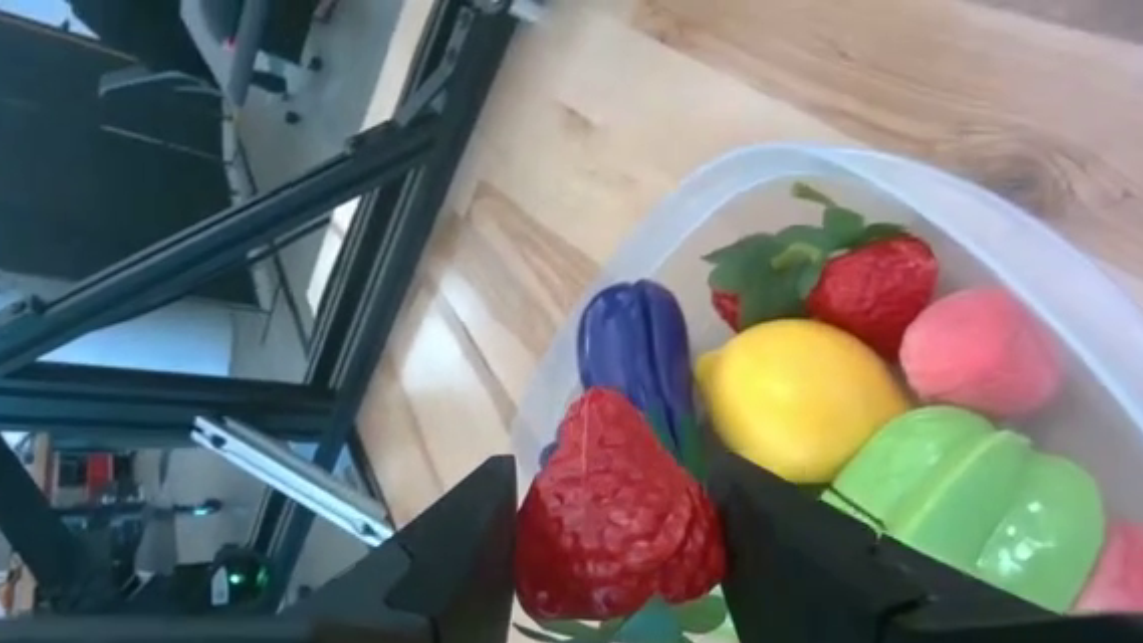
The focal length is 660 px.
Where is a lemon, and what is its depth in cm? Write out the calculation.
Position in the image: (800, 390)
Endpoints: (741, 334), (853, 455)
Span in the image = √((853 - 741)² + (455 - 334)²) = 165 px
True span ≈ 4.2 cm
Depth = focal length × true span / span in the image = 660 × 4.2 / 165 = 16.8 cm
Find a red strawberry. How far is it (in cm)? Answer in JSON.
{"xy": [617, 515], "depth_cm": 9.3}
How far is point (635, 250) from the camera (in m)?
0.201
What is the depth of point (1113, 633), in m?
0.038
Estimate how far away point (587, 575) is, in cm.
9.2
